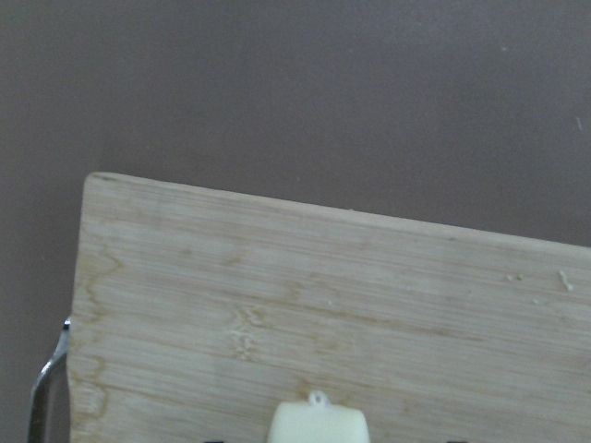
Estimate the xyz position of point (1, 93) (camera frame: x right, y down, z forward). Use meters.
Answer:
(-0.131, -0.056, 0.188)

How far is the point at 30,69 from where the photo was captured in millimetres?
186

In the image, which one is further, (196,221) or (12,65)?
(12,65)

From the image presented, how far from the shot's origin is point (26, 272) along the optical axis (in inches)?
7.56

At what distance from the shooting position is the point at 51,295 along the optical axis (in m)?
0.191

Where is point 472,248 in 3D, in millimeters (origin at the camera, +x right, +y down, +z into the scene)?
(63, 10, 153)

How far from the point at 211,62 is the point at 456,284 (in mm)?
130

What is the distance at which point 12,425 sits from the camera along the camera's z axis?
196mm

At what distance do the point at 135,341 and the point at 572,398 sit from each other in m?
0.163

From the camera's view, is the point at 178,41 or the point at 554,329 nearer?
the point at 554,329

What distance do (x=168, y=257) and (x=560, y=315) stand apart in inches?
5.70

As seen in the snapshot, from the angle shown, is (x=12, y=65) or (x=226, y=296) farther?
(x=12, y=65)

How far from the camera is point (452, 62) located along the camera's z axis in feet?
0.544

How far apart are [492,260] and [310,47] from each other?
0.352 ft

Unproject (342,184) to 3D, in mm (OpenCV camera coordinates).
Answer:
(18, -15, 173)

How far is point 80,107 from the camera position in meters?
0.184

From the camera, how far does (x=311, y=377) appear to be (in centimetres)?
16.0

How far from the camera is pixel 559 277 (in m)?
0.151

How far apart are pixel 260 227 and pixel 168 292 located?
44 mm

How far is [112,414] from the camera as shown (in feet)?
0.558

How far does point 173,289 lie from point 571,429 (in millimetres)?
154
